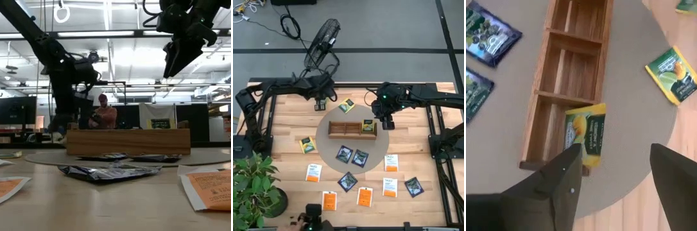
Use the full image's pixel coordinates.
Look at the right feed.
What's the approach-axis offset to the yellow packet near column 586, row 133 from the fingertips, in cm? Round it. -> 11 cm.
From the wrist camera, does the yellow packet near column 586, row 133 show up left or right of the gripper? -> Left.
